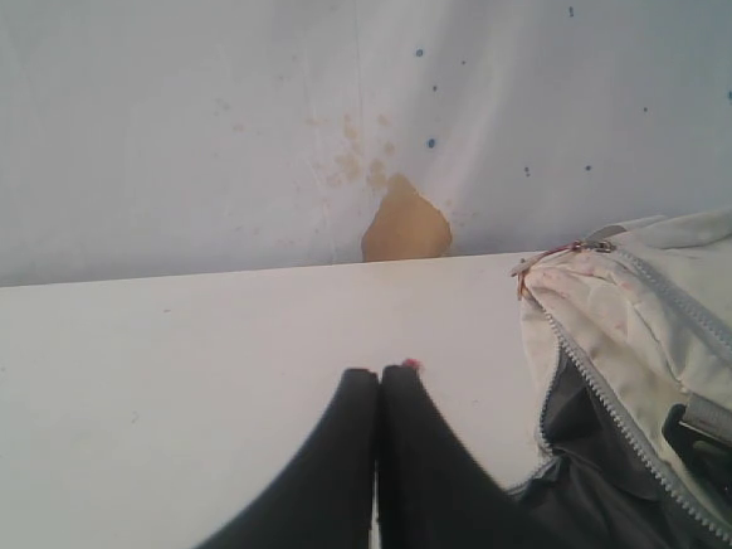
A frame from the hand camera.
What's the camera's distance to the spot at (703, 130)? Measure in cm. 73.1 centimeters.
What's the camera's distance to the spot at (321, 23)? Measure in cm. 68.6 centimeters.
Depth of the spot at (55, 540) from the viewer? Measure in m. 0.410 meters.
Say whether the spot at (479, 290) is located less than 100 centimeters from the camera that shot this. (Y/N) Y.
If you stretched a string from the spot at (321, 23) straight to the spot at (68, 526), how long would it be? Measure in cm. 54.0 centimeters.
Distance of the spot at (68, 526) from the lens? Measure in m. 0.421 meters.
